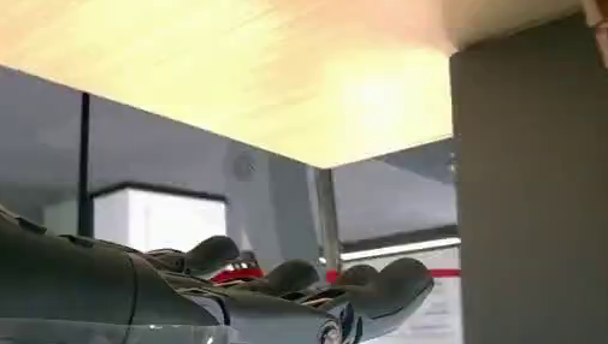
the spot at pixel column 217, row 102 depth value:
49 cm
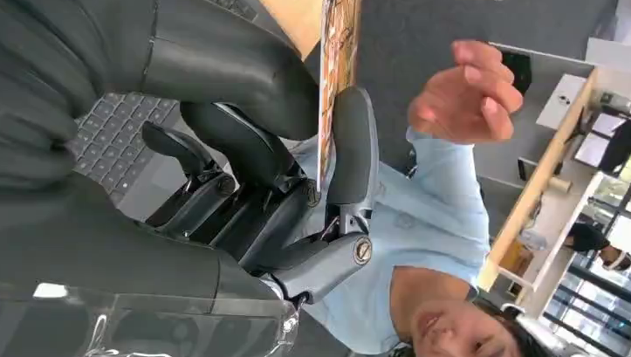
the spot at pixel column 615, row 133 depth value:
202 cm
